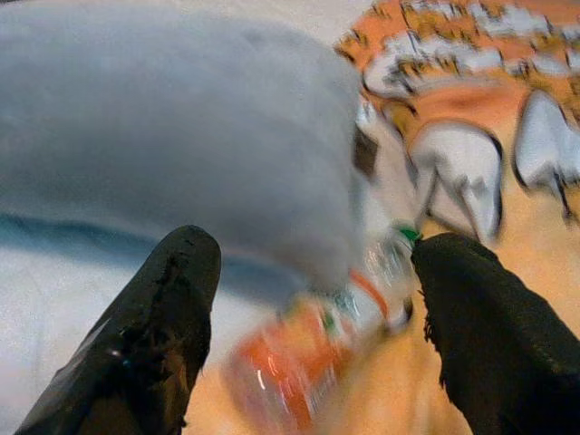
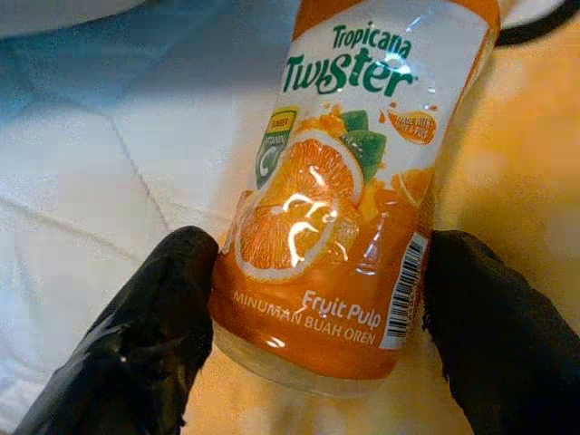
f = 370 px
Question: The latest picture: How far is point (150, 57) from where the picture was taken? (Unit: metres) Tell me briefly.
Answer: Maybe 0.14m.

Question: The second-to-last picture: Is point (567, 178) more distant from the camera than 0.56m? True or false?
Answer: False.

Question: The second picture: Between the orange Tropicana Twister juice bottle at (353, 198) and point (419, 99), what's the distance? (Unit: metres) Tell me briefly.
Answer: Approximately 0.03m.

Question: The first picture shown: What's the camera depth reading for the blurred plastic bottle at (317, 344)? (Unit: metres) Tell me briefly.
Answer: 0.20m.

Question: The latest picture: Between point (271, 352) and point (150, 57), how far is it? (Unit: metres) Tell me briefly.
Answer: I'd say 0.12m.

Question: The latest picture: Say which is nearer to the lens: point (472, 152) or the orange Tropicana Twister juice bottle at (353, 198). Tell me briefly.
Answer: The orange Tropicana Twister juice bottle at (353, 198) is nearer.

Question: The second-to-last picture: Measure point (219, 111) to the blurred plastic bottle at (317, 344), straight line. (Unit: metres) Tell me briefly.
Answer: I get 0.15m.

